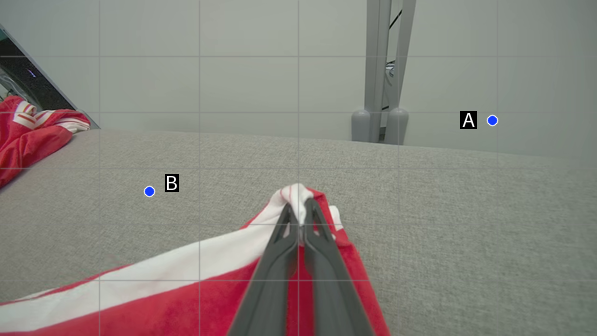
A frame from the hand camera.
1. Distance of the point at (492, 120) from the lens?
Roughly 0.398 m from the viewpoint.
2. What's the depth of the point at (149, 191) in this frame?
I'd estimate 0.218 m.
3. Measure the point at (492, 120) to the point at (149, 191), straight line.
My estimate is 0.530 m.
